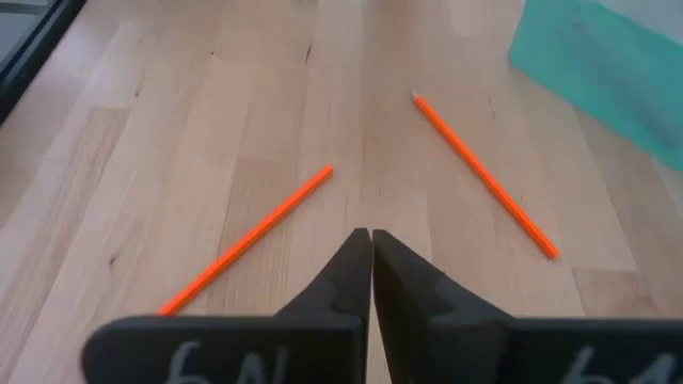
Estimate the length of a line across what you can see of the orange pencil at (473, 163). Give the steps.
Real span ≈ 17.2 cm
Edge pixels: (411, 91), (556, 257)
Apparent span = √((556 - 411)² + (257 - 91)²) = 220 px
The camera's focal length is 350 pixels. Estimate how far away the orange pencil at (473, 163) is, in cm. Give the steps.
Distance = focal length · real span / apparent span = 350 · 17.2 / 220 = 27.4 cm
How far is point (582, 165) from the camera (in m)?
0.27
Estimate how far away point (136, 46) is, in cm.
32.5
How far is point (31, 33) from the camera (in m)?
0.32
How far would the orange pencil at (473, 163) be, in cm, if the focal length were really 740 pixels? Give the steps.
Distance = focal length · real span / apparent span = 740 · 17.2 / 220 = 57.9 cm
